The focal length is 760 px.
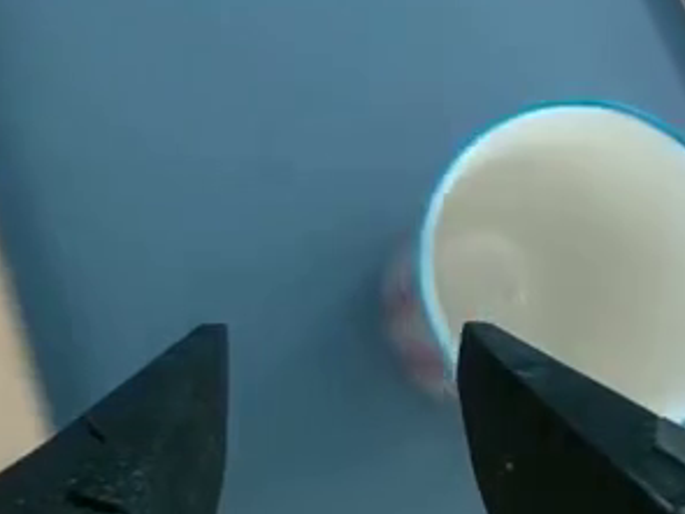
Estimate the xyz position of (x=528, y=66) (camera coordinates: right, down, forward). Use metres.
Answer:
(0.076, -0.079, 0.314)

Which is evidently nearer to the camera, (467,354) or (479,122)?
(467,354)

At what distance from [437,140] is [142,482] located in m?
0.256

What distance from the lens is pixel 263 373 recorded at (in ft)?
0.906

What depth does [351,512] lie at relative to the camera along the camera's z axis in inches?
10.63

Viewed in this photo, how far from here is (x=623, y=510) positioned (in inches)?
2.66

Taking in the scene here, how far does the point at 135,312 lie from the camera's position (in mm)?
274

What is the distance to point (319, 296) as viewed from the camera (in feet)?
0.933

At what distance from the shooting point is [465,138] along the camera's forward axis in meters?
0.304

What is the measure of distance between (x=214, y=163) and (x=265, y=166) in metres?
0.020

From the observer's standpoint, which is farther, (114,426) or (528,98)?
(528,98)

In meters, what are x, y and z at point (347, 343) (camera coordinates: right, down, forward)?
(0.001, 0.032, 0.282)

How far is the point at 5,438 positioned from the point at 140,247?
0.087 meters

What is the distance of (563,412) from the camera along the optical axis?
0.079 meters

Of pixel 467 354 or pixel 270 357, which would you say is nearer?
pixel 467 354

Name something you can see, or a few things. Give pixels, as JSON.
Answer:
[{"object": "patterned white mug", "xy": [590, 287]}]

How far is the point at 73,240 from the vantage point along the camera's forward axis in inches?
10.89

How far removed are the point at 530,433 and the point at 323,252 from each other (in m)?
0.207
